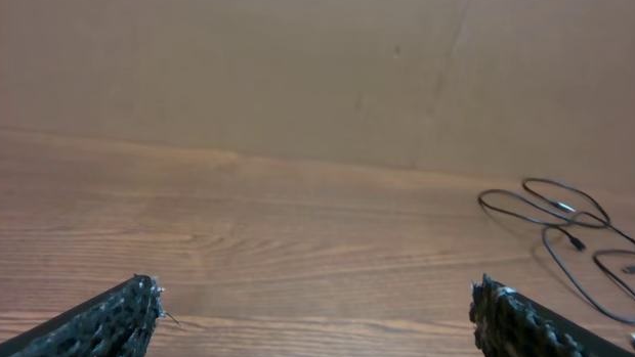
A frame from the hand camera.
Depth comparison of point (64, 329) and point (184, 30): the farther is point (184, 30).
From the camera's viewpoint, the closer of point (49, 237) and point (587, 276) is point (49, 237).
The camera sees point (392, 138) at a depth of 0.68 m.
